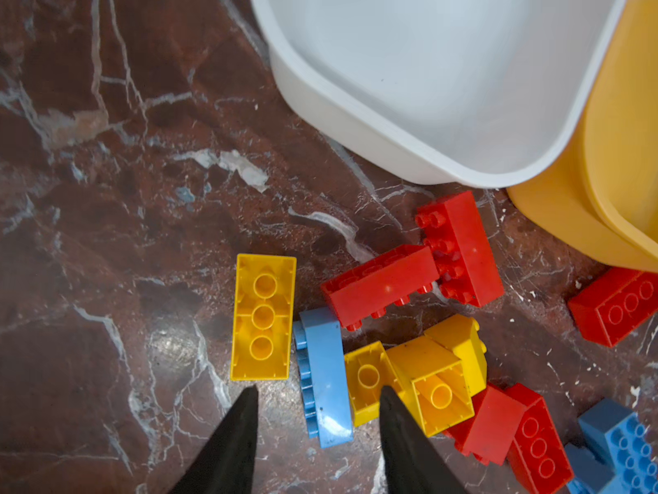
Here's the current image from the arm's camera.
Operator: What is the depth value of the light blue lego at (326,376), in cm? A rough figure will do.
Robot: Depth: 15 cm.
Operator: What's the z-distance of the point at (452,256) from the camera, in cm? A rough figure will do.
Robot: Somewhere near 17 cm.
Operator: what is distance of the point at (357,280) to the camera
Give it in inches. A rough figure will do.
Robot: Around 6 in.
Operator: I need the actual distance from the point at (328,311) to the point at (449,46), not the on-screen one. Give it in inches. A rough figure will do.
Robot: About 7 in.
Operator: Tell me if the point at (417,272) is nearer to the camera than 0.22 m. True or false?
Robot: True
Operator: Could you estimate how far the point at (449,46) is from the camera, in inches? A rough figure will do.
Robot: The point at (449,46) sits about 7 in away.
